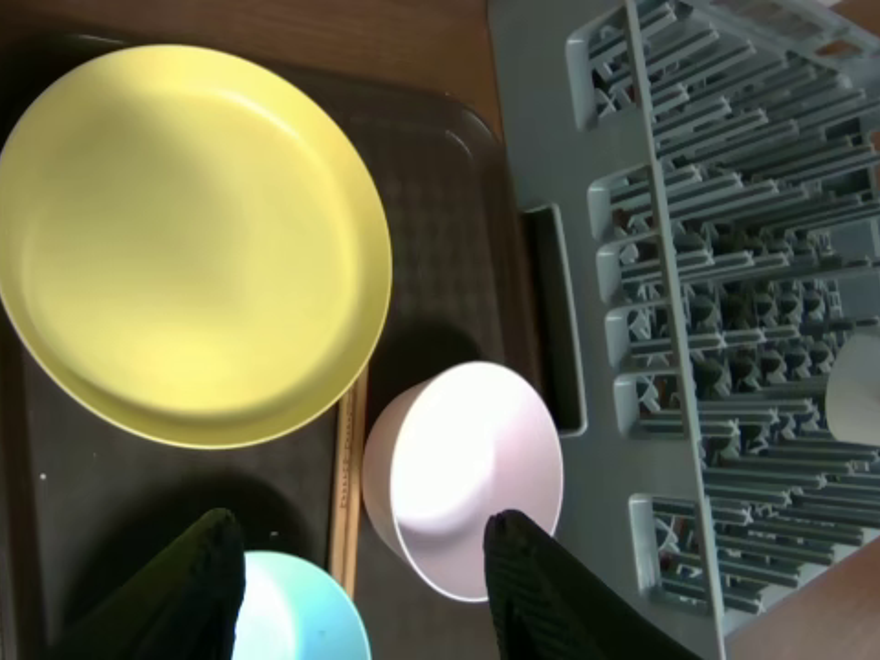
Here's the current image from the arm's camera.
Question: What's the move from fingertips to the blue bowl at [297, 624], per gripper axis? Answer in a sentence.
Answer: For the tool tip to get to the blue bowl at [297, 624], move it 1.2 in left, 6.8 in down and 4.6 in forward.

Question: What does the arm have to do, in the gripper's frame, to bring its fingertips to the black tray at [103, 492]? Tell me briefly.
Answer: You'd move 4.3 in left, 3.9 in down and 4.9 in forward.

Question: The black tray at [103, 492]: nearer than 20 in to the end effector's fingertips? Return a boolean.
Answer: True

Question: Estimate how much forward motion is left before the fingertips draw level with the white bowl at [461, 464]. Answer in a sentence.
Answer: Along the tool axis, the white bowl at [461, 464] sits beyond the tool tip by 8.3 in.

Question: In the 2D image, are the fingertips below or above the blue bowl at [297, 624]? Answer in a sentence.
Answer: In the 2D image, the fingertips are above the blue bowl at [297, 624].

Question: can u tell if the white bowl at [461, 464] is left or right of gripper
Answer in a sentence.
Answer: Horizontally, the white bowl at [461, 464] is offset from the gripper to the right.

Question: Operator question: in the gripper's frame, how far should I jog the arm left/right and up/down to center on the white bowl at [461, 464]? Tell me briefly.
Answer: The gripper should go 2.3 in right and 6.0 in down.

